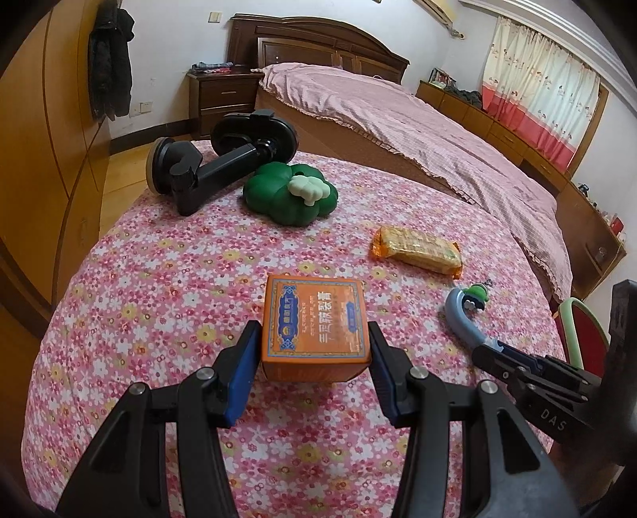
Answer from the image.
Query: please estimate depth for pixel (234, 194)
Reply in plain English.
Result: Close to 238mm.
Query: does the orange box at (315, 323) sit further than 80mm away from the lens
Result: yes
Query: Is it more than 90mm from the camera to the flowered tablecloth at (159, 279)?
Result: yes
